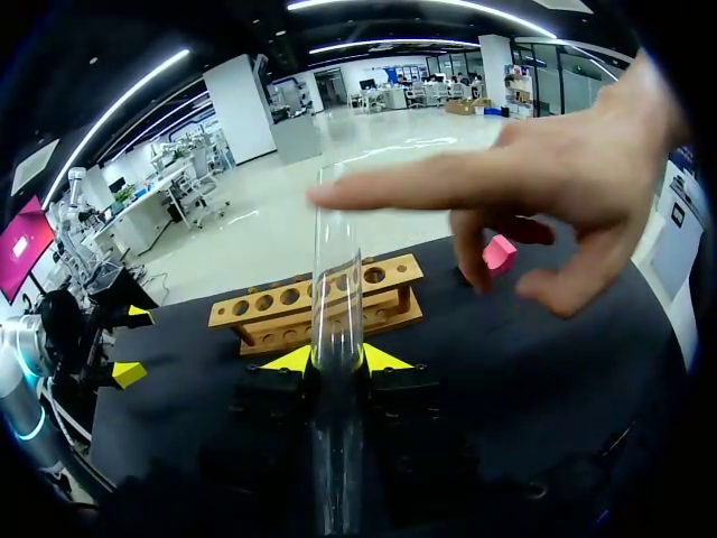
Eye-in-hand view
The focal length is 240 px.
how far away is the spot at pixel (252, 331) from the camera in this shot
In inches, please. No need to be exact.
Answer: 12 inches
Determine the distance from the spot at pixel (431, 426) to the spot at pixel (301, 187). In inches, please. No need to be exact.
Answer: 112 inches
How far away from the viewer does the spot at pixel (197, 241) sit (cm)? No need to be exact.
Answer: 235 centimeters
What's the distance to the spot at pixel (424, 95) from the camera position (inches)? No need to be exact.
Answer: 198 inches
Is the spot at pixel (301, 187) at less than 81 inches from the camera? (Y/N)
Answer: N
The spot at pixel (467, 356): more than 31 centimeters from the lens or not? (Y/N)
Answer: N
